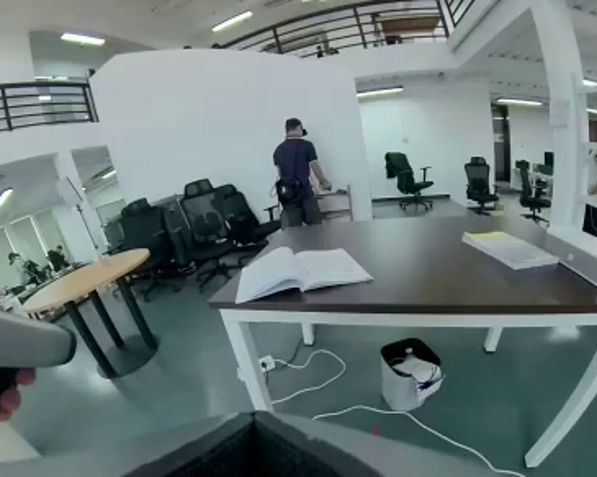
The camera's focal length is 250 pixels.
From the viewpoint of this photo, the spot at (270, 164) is 3.2 m away.
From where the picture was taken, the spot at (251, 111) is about 3.0 m away.
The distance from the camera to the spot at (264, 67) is 2.9 m.
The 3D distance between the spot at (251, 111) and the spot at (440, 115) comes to 4.0 m.
